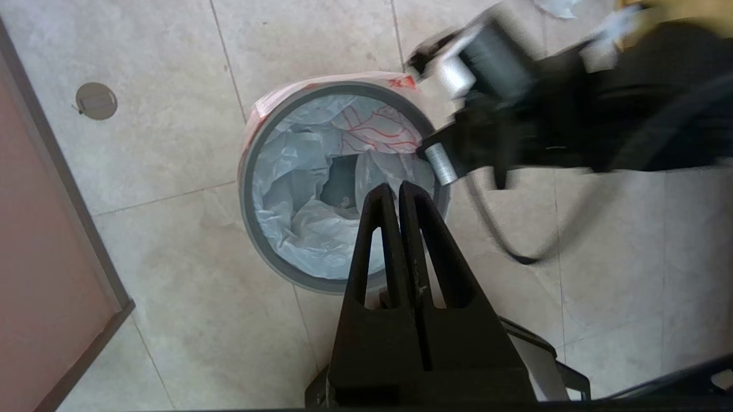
- which one is more distant the round drain cover at pixel (96,101) or the point at (615,135)
- the round drain cover at pixel (96,101)
- Which is closer to the camera if you compare the point at (161,261) and the point at (42,378)?
- the point at (42,378)
- Which object lies further away from the lens, the point at (116,309) or the point at (69,379)?
- the point at (116,309)
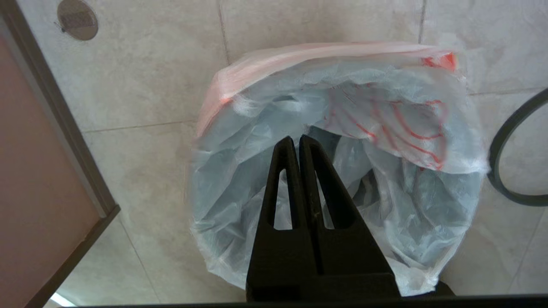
- which one is more distant the point at (141,281) or the floor drain at pixel (78,19)
- the point at (141,281)
- Which object lies further away from the lens, the point at (389,98) or the point at (18,265)?
- the point at (18,265)
